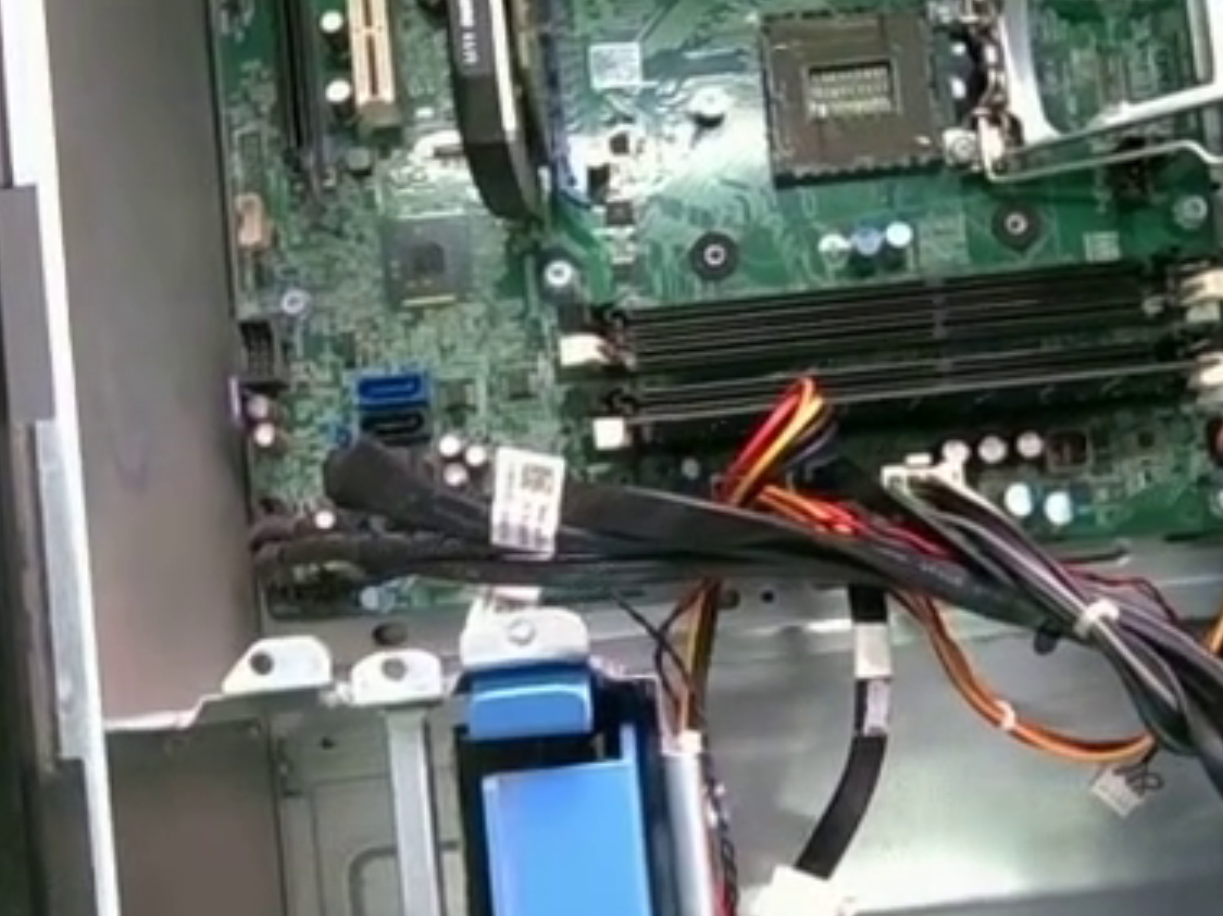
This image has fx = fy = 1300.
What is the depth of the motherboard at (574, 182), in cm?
32.0
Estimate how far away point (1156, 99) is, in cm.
31.1
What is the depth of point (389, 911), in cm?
32.6
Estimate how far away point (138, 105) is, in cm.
27.3
